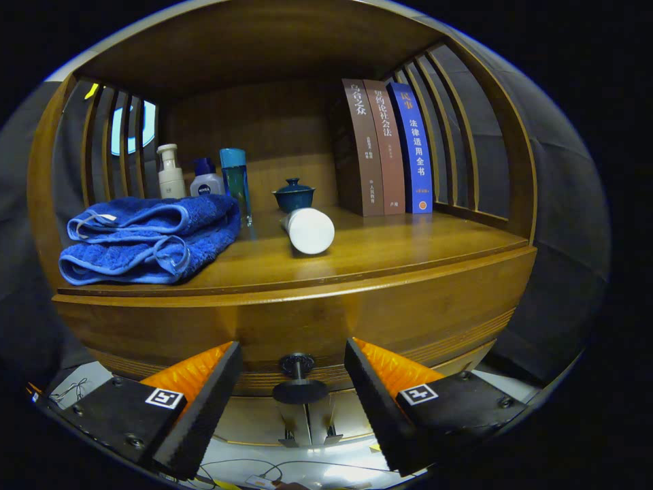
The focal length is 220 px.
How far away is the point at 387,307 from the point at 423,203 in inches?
10.16

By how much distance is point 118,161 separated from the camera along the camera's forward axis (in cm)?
21.7

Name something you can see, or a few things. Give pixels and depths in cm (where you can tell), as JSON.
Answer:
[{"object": "white cylindrical tube", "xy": [309, 229], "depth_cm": 17.1}, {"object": "folded royal-blue terry towel", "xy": [150, 239], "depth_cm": 13.2}, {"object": "round drawer knob", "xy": [298, 381]}, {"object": "dark teal lidded ceramic cup", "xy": [294, 194], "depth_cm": 34.3}]

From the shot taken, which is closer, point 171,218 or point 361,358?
point 361,358

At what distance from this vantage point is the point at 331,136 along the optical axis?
16.20 inches

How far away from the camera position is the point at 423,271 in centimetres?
14.8

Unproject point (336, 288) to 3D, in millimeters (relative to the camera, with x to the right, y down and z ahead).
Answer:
(6, 30, 134)

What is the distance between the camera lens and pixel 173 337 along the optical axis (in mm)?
119

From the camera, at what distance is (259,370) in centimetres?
13.9

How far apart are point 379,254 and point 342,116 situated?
0.931 ft

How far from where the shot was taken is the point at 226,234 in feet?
0.72

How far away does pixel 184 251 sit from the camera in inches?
5.05

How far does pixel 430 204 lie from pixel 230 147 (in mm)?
405

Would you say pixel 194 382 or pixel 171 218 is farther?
pixel 171 218

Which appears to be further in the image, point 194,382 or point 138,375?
point 138,375

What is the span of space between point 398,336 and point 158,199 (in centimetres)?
31.2

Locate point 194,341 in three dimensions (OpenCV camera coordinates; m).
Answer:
(-0.090, 0.079, 0.123)

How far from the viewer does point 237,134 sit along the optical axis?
1.274ft
